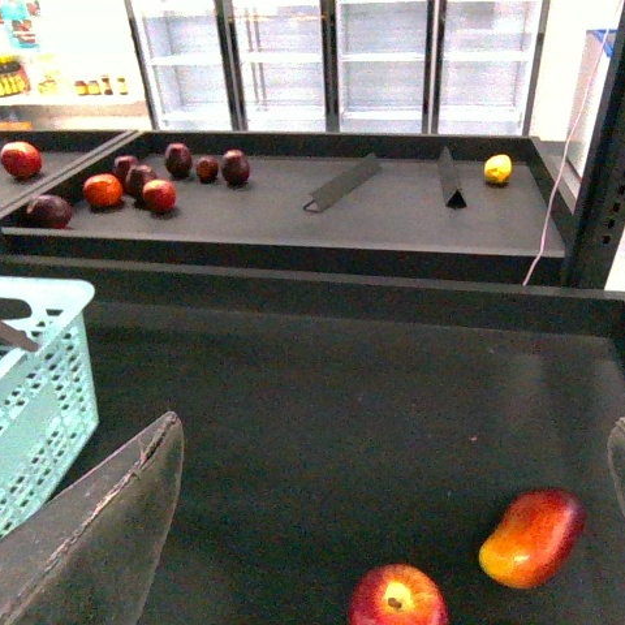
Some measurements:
Operator: A tray lid slides in from the camera's right side. Which is hidden last: the apple @ column 399, row 598 or the orange-red fruit @ column 533, row 537?
Robot: the apple
Operator: Which edge should a side-to-side scan start from, right or left, if the orange-red fruit @ column 533, row 537 is meant to come ahead of the apple @ column 399, row 598?
Robot: right
